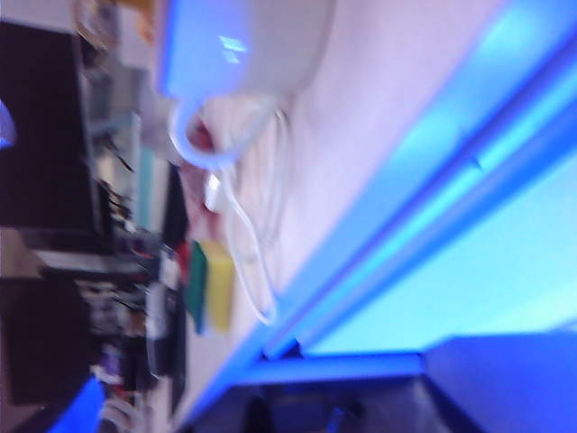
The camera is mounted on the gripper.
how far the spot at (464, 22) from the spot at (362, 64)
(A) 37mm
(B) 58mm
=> (B) 58mm
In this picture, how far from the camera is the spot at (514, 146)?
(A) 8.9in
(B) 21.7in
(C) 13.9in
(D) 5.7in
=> (D) 5.7in
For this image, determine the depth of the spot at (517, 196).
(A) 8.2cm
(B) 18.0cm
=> (B) 18.0cm
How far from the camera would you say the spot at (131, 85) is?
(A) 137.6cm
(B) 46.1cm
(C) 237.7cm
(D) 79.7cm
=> (D) 79.7cm
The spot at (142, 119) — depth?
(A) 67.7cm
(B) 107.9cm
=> (A) 67.7cm
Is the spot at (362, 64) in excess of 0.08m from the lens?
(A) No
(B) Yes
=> (B) Yes
